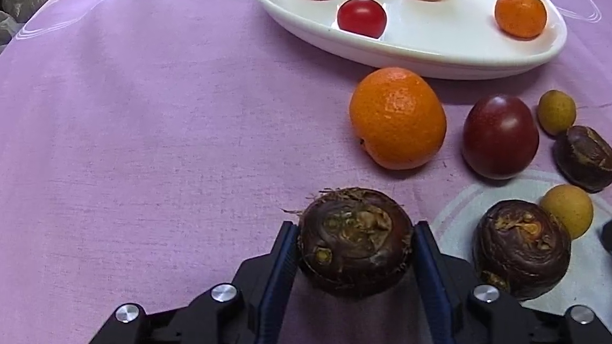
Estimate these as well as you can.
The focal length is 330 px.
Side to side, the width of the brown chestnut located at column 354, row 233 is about 4 cm.
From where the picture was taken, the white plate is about 22 cm away.
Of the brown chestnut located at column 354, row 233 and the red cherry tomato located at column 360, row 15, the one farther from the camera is the red cherry tomato.
